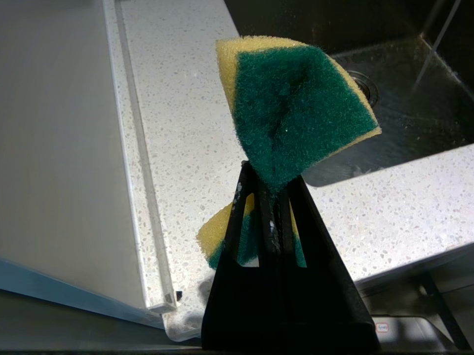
> What's the camera depth reading for the spot at pixel x=332, y=223?
Roughly 0.315 meters
> what is distance of the spot at pixel x=394, y=188 to the camera
Roughly 0.331 meters
> Camera distance of the spot at pixel x=451, y=196?
Roughly 0.323 meters
> What's the depth to the spot at pixel x=201, y=284?
Roughly 0.297 meters
> Report the depth value at the spot at pixel x=401, y=186.
Roughly 0.331 meters
> 0.58 meters: is the spot at pixel x=365, y=248 farther than that from the camera?
Nope
